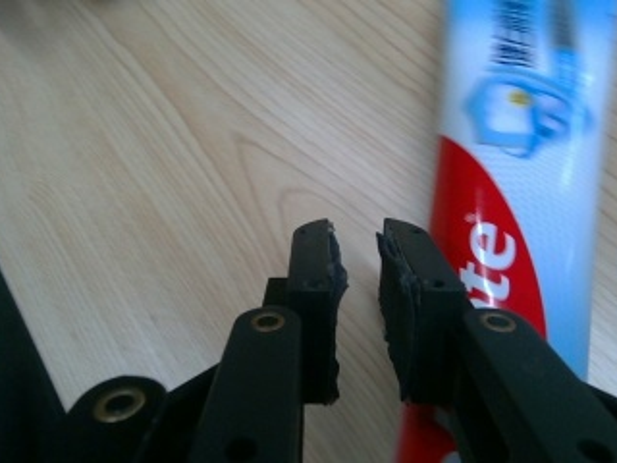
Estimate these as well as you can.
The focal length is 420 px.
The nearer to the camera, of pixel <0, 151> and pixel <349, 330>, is pixel <349, 330>.
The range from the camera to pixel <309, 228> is 10.0 cm.
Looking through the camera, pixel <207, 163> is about 15.8 cm away.
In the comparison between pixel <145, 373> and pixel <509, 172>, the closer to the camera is pixel <509, 172>.
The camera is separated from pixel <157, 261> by 14.9 cm.
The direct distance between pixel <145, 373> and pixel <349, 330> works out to 6.8 cm.
